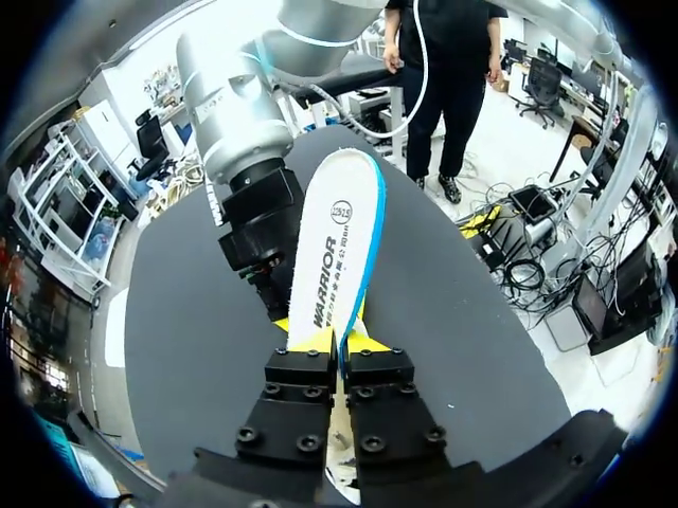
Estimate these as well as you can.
Looking at this photo, what's the depth of the insole seen at 337,249? Tell me briefly. Depth: 11.3 cm.
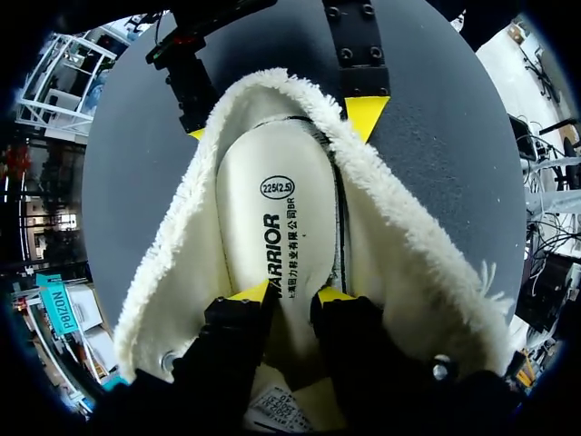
Looking at this photo, what's the depth of pixel 154,192? Tell me briefly. Depth: 14.6 cm.
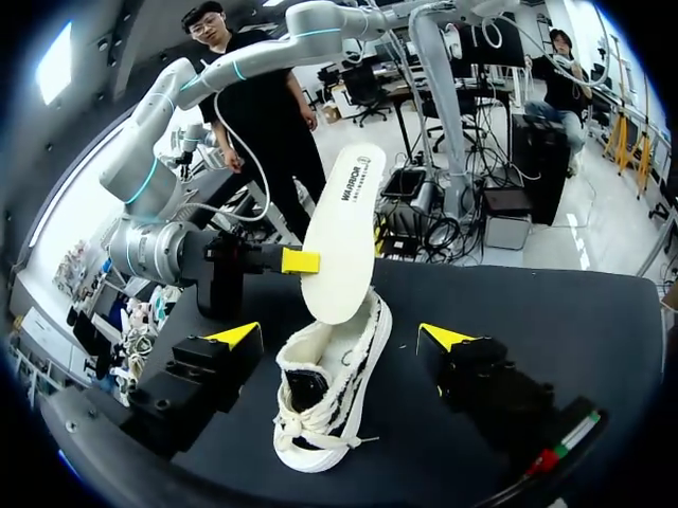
Looking at this photo, what's the depth of the shoe seen at 323,397? Tell me briefly. Depth: 17.2 cm.
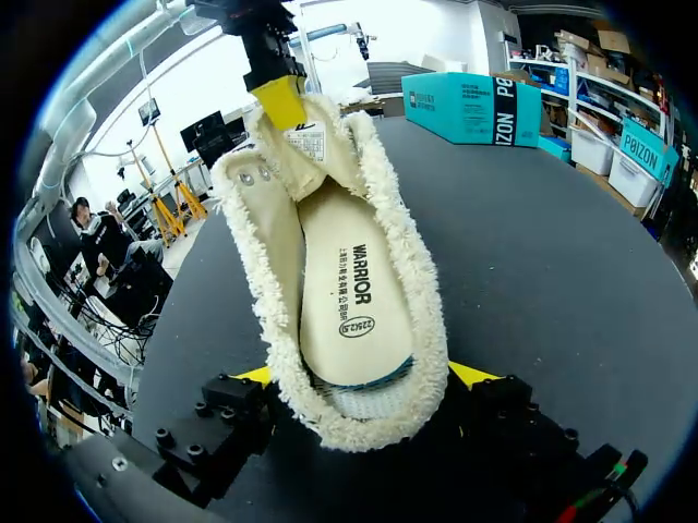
Looking at this photo, what's the depth of pixel 259,277? Tell me briefly. Depth: 8.0 cm.
